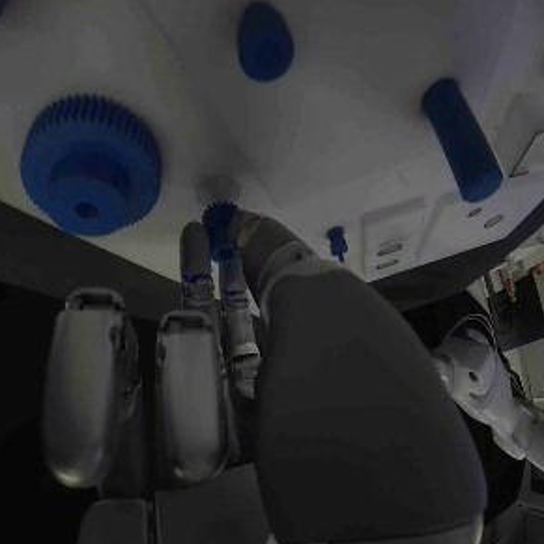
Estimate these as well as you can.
Input: Nearer to camera: the spot at pixel (186,137), or the larger blue gear at (88,157)? Reply in plain English.
Output: Pretty sure it's the larger blue gear at (88,157).
Input: Now determine: the spot at pixel (165,260) or the spot at pixel (253,176), which is farther from the camera? Reply in plain English.
Output: Probably the spot at pixel (165,260).
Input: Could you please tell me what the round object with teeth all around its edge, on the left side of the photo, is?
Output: It is a gear.
Input: What's nearer the camera in this picture, the spot at pixel (111,243) or the spot at pixel (230,120)? Reply in plain English.
Output: Should be the spot at pixel (230,120).
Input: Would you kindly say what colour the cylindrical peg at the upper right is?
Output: The peg is blue.
Input: Quick one: depth of the spot at pixel (223,193)? Reply in plain English.
Output: Depth: 13.6 centimeters.
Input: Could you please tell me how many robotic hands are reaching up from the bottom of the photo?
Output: One hand.
